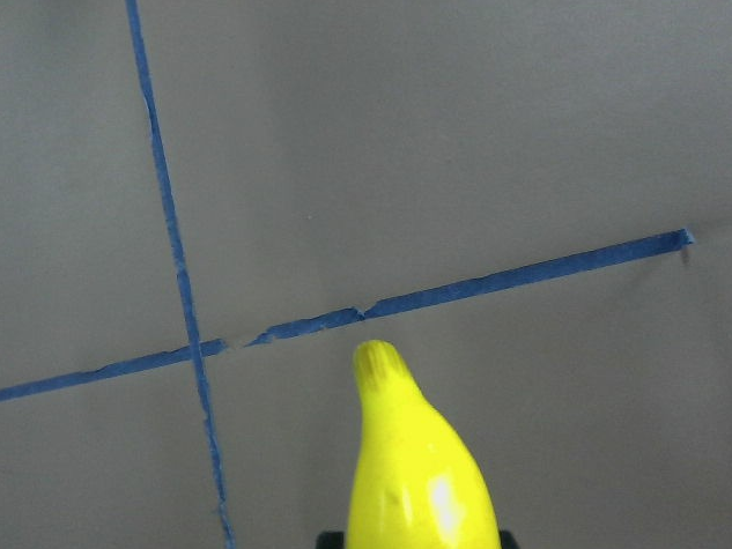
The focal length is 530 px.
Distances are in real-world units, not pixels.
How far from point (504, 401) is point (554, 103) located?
0.548 feet

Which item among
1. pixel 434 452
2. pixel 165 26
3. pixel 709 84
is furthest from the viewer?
pixel 165 26

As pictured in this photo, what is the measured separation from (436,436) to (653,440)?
197 mm

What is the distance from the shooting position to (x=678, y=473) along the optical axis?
267mm

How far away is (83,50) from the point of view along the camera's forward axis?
0.421 meters

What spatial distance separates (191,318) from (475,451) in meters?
0.211

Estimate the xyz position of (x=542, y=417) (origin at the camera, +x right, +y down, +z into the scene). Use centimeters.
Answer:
(9.6, 7.8, 29.1)

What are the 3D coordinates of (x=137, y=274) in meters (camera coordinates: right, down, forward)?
(-0.169, 0.000, 0.395)

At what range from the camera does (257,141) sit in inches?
14.21

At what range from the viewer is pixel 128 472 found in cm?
39.4

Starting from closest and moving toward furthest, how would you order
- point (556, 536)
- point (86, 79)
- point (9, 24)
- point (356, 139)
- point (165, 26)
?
point (556, 536)
point (356, 139)
point (165, 26)
point (86, 79)
point (9, 24)

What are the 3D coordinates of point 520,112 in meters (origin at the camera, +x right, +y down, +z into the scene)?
(0.087, -0.091, 0.299)

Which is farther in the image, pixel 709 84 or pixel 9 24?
pixel 9 24

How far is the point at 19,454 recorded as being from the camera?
436 millimetres

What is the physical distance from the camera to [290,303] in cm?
34.9

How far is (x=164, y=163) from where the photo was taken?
1.277 ft

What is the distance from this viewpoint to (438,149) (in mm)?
315

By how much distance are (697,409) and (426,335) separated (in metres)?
0.142

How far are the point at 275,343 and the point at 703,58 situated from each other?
28.9 cm

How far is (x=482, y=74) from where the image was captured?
307mm

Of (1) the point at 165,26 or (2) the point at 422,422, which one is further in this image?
(1) the point at 165,26

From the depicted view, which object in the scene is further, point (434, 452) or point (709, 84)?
point (709, 84)

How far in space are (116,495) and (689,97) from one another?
1.479 feet
